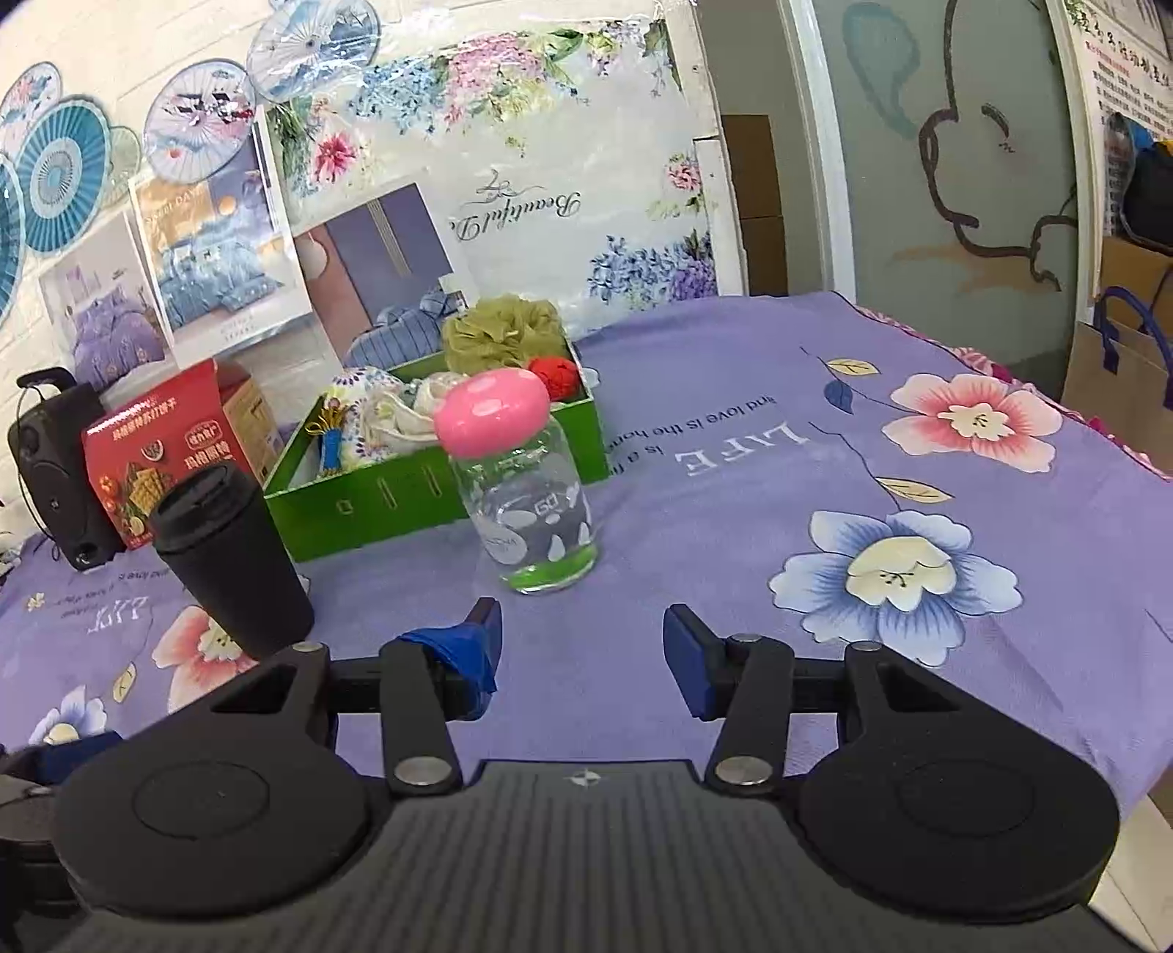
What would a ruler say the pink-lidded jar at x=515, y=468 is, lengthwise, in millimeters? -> approximately 132 mm
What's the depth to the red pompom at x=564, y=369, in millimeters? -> approximately 420 mm
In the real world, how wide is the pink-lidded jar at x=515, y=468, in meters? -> approximately 0.065 m
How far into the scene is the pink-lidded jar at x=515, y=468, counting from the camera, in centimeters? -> approximately 28.6 cm
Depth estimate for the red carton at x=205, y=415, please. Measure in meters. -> approximately 0.471 m
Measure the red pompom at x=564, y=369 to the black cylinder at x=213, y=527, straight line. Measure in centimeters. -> approximately 27.7 cm
